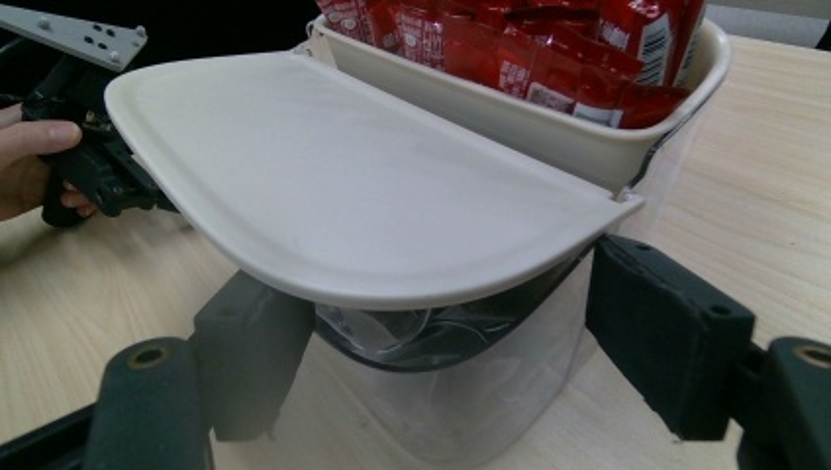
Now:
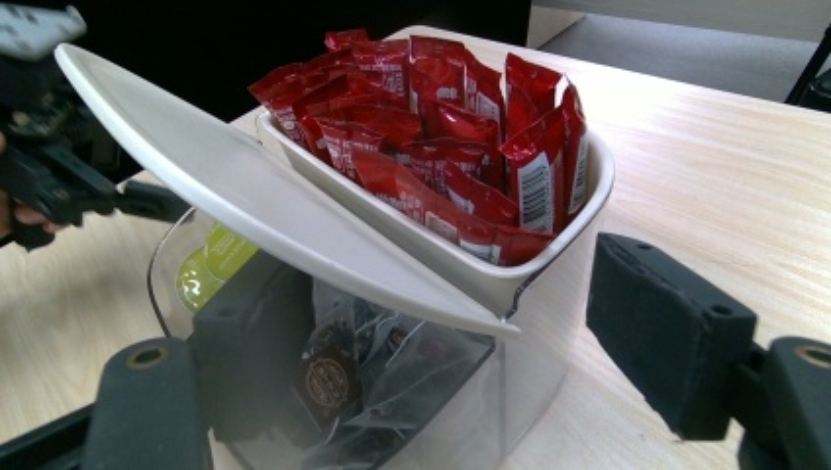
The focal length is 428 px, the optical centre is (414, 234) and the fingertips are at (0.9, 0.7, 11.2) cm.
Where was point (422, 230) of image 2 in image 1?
[526, 103]
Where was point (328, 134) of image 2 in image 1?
[406, 14]
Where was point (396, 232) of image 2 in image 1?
[490, 120]
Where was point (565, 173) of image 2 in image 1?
[677, 47]
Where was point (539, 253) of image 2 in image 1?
[668, 116]
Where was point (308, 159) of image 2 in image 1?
[381, 55]
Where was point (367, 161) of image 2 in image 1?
[457, 38]
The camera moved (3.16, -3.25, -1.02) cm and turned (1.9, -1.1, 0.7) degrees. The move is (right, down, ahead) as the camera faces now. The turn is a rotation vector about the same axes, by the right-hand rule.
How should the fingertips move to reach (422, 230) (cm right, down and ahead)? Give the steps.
In image 1: (526, 103)
Lens distortion: small
With the camera's turn undone = (526, 103) rotated by (-1.9, 1.1, -0.7) degrees = (532, 116)
Shift in y = 116 - 230 = -114 px
Pixels from centre = 116 - 234 = -118 px
Depth = (focal length × move down - pixels from centre × move ahead) / shift = (428 × (-3.25) - (-118) × (-1.02)) / (-114) = (-1391 - 120.36) / (-114) = -1511.36 / (-114) = 13.3 cm
Right of the camera = (x - centre x) × depth / focal length = (422 - 414) × 13.3 / 428 = 0.2 cm
Down from the camera = (y - centre y) × depth / focal length = (230 - 234) × 13.3 / 428 = -0.1 cm
Offset = (right, down, depth) - fingertips = (0.2, -0.1, 13.3) - (0.9, 0.7, 11.2) = (-0.7, -0.8, 2.1) cm
Is that point where the fingertips would close? no
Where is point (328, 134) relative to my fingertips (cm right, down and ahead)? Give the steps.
In image 1: (406, 14)
Lens distortion: small
With the camera's turn undone = (406, 14) rotated by (-1.9, 1.1, -0.7) degrees = (412, 32)
Shift in y = 32 - 134 = -102 px
Pixels from centre = 32 - 234 = -202 px
Depth = (focal length × move down - pixels from centre × move ahead) / shift = (428 × (-3.25) - (-202) × (-1.02)) / (-102) = (-1391 - 206.04) / (-102) = -1597.04 / (-102) = 15.7 cm
Right of the camera = (x - centre x) × depth / focal length = (328 - 414) × 15.7 / 428 = -3.2 cm
Down from the camera = (y - centre y) × depth / focal length = (134 - 234) × 15.7 / 428 = -3.7 cm
Offset = (right, down, depth) - fingertips = (-3.2, -3.7, 15.7) - (0.9, 0.7, 11.2) = (-4.1, -4.4, 4.5) cm
Is that point where the fingertips would close? no
